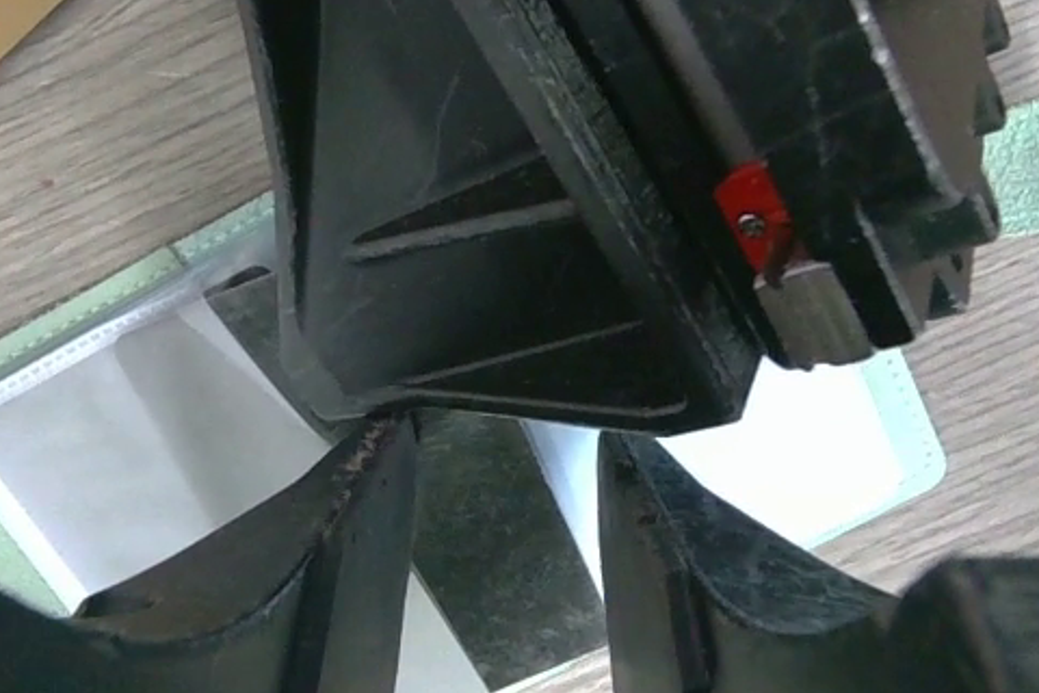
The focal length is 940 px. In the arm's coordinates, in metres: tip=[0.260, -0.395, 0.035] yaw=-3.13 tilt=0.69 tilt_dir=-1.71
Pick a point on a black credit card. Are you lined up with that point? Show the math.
Black credit card: pixel (498, 544)
Spot straight below the gripper: (491, 403)
Gap right in the picture ≈ 0.001 m
Gap up in the picture ≈ -0.024 m
Picture right, in the arm's axes = (cos(yaw), sin(yaw)) = (cos(-3.13), sin(-3.13)) = (-1.000, -0.012)
Picture up, in the arm's axes = (-sin(yaw), cos(yaw)) = (0.012, -1.000)
Move = gap right * picture right + gap up * picture up = 0.001 * (-1.000, -0.012) + (-0.024) * (0.012, -1.000) = (-0.001, 0.024) m
New position = tip + move = (0.260, -0.395) + (-0.001, 0.024) = (0.259, -0.371) m
Distance to move = sqrt((-0.001)^2 + 0.024^2) = 0.024 m
Lined up (within 0.02 m)? 0.024 >= 0.02, so no
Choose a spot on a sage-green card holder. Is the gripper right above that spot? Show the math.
Sage-green card holder: pixel (100, 447)
Spot straight below the gripper: (491, 403)
Gap right in the picture ≈ -0.068 m
Gap up in the picture ≈ -0.006 m
Picture right, in the arm's axes = (cos(yaw), sin(yaw)) = (cos(-3.13), sin(-3.13)) = (-1.000, -0.012)
Picture up, in the arm's axes = (-sin(yaw), cos(yaw)) = (0.012, -1.000)
Move = gap right * picture right + gap up * picture up = -0.068 * (-1.000, -0.012) + (-0.006) * (0.012, -1.000) = (0.068, 0.007) m
New position = tip + move = (0.260, -0.395) + (0.068, 0.007) = (0.328, -0.388) m
Distance to move = sqrt(0.068^2 + 0.007^2) = 0.068 m
Lined up (within 0.02 m)? 0.068 >= 0.02, so no
